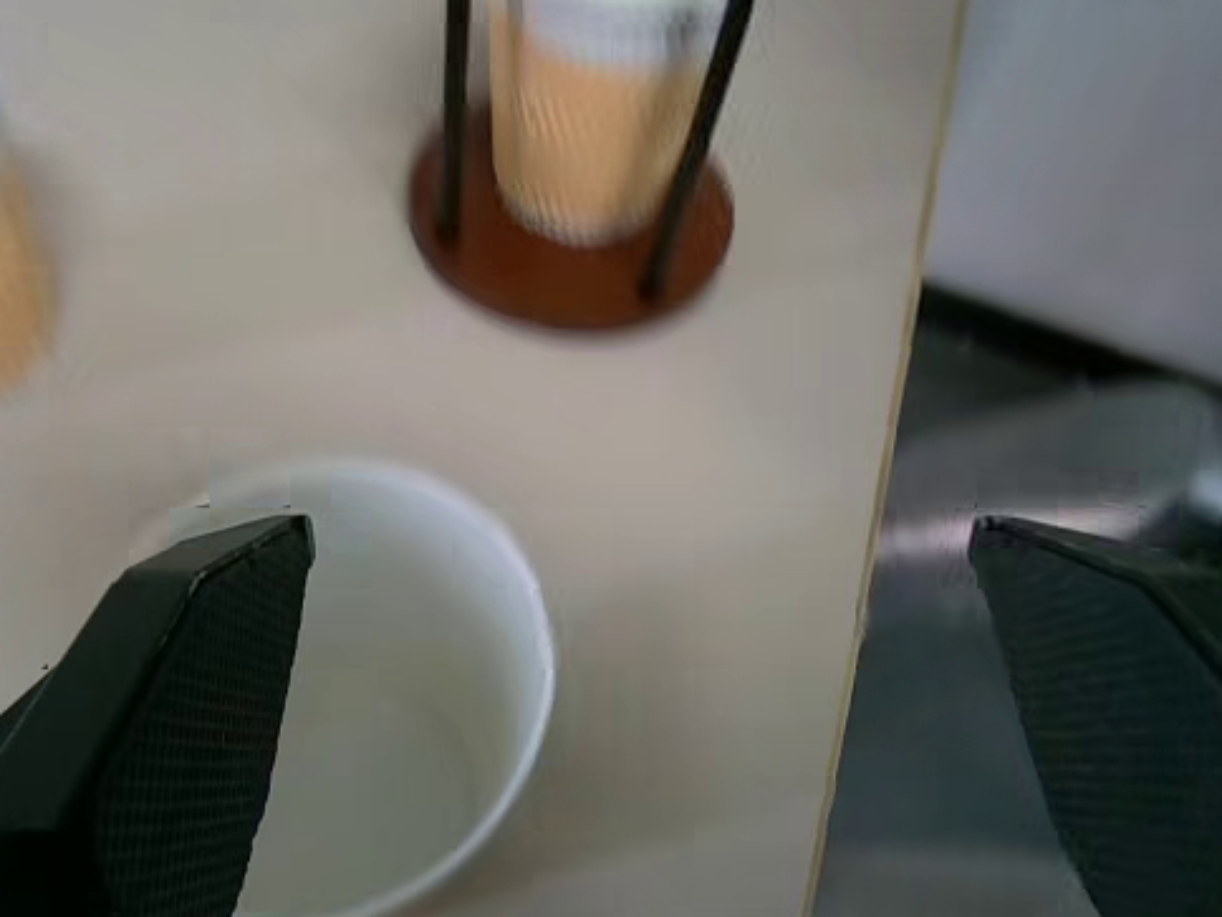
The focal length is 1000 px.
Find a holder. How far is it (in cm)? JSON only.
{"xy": [536, 279], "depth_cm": 30.4}
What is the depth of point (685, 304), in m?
0.313
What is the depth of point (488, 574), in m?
0.185
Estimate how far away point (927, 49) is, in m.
0.391
